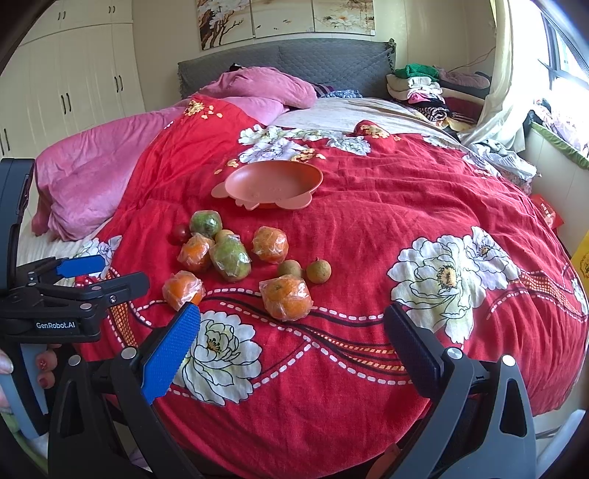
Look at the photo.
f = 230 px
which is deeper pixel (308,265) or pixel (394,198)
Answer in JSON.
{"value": "pixel (394,198)"}
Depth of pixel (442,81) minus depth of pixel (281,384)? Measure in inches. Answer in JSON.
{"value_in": 38.3}
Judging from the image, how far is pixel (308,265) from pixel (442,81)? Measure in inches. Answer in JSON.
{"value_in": 76.6}
